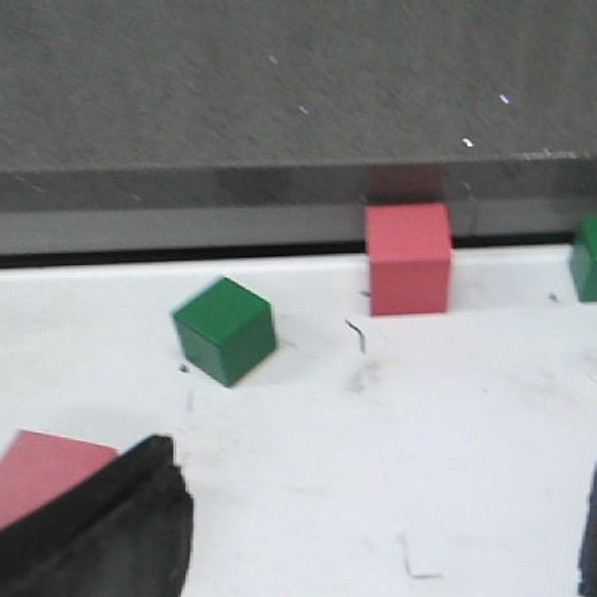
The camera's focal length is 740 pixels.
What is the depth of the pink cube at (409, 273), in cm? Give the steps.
Physical size ≈ 7.9 cm
Edge pixels: (407, 206), (411, 312)
Apparent size = √((411 − 407)² + (312 − 206)²) = 106 px
Depth = focal length × physical size ÷ apparent size = 740 × 7.9 ÷ 106 = 55.2 cm
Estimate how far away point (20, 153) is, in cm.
53.2
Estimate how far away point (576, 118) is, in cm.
56.6
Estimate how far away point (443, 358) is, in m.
0.530
